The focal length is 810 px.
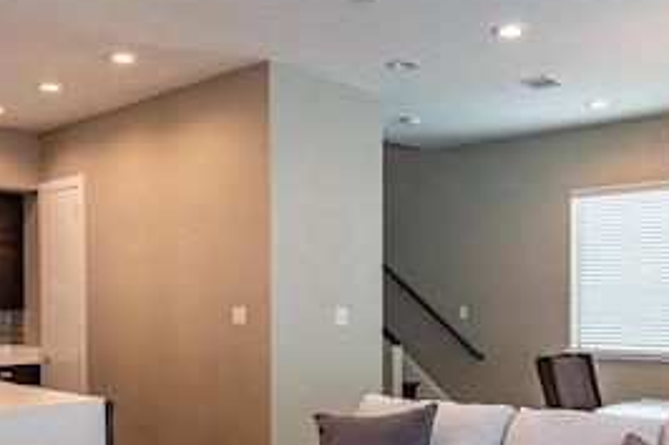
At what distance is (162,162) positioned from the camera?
580 cm

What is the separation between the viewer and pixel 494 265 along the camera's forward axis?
7.30 meters

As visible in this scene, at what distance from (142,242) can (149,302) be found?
1.47ft

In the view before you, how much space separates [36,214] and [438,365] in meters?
3.96

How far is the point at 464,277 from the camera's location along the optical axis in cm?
753

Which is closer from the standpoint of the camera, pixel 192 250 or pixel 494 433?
pixel 494 433

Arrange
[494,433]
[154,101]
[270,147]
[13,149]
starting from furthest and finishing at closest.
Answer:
1. [13,149]
2. [154,101]
3. [270,147]
4. [494,433]

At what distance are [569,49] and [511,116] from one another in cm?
172

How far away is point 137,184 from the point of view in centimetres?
601

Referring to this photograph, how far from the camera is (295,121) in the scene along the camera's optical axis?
204 inches

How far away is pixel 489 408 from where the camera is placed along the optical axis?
129 inches

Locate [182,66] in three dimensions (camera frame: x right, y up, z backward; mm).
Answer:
(-942, 941, -5191)

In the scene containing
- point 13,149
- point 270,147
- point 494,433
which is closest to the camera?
point 494,433

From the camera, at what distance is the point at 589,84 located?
18.2ft

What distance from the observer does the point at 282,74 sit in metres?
5.12

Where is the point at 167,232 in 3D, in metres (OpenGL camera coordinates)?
(-1.17, -0.09, -5.69)

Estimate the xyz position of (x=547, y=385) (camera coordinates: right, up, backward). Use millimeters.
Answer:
(1256, -970, -4667)

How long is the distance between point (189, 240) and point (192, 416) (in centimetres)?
120

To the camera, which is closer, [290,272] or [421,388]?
[290,272]

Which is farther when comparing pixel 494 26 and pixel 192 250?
pixel 192 250

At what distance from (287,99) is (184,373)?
1.96 metres

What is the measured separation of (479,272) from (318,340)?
2.66 metres

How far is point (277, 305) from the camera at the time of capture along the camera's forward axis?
16.2ft
